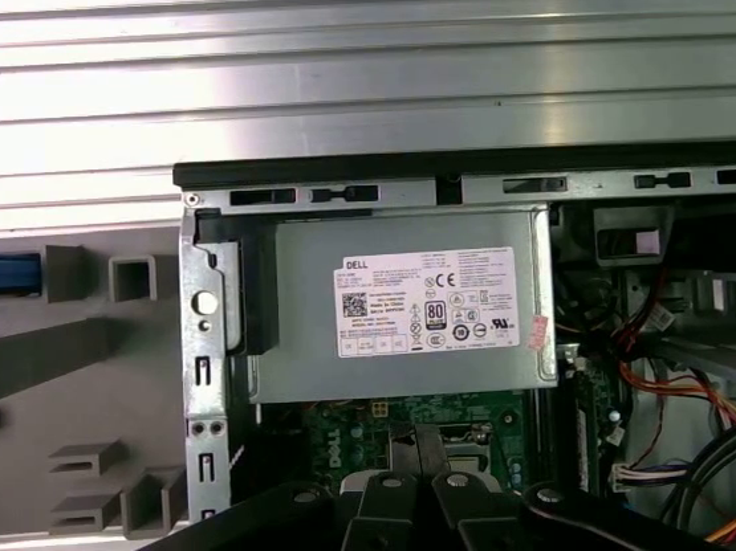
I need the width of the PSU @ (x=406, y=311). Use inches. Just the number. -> 3.0
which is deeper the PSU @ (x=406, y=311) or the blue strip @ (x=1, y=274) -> blue strip
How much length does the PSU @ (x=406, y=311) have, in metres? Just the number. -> 0.117
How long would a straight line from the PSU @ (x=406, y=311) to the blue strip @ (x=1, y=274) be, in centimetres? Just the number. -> 24.6
